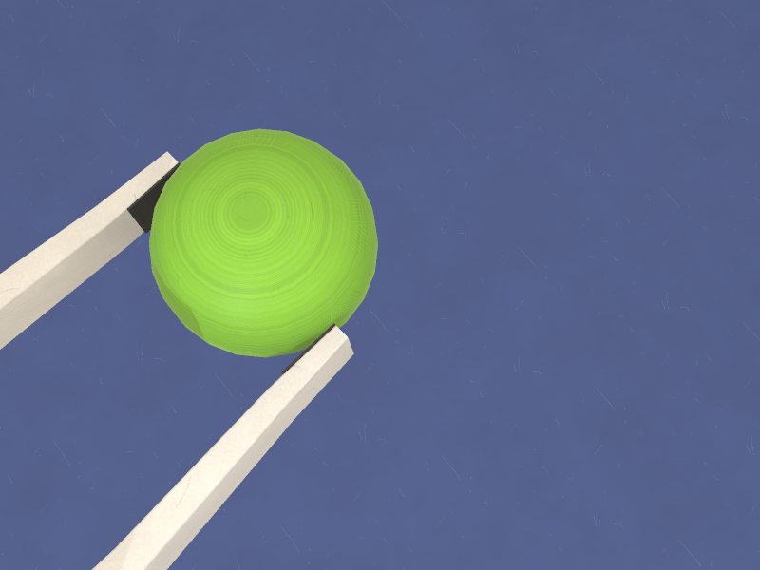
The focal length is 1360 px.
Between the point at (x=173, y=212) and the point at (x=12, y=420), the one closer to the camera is the point at (x=173, y=212).
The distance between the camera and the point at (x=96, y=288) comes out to 1.32 meters.
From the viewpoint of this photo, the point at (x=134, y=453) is 1.25 meters away.
